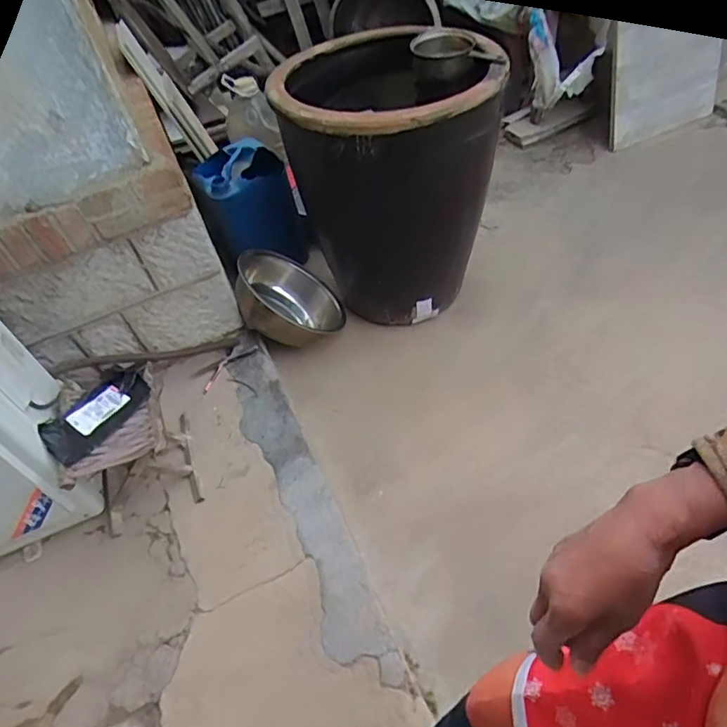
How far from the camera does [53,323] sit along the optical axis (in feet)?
4.650

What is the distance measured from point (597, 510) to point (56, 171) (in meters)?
1.422

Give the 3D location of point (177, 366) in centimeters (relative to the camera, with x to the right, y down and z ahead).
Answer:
(-52.6, 0.9, 159.5)

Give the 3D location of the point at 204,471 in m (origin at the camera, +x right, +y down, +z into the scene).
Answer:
(-0.398, 0.271, 1.415)

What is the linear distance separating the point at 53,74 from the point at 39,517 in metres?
0.937

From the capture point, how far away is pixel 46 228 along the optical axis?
123.7cm

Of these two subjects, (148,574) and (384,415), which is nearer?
(148,574)

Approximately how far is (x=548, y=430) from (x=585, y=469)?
133 millimetres

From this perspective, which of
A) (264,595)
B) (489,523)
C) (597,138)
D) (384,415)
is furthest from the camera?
(597,138)

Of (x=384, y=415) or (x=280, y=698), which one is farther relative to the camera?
(x=384, y=415)

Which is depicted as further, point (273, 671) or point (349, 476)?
point (349, 476)

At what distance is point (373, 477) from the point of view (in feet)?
4.786

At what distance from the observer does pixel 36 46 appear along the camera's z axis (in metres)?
1.047

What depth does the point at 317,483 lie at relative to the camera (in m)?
1.350

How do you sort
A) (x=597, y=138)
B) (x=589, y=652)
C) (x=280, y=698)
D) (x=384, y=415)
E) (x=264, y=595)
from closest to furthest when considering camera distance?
1. (x=589, y=652)
2. (x=280, y=698)
3. (x=264, y=595)
4. (x=384, y=415)
5. (x=597, y=138)

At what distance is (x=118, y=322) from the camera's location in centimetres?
149.1

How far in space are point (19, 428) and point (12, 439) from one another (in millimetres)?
28

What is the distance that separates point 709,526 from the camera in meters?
0.380

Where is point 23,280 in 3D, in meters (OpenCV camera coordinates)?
(-0.790, -0.194, 1.310)

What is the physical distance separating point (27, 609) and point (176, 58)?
2.042 metres

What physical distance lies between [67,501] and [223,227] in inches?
35.51

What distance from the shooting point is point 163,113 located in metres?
1.684

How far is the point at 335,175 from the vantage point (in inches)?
53.56
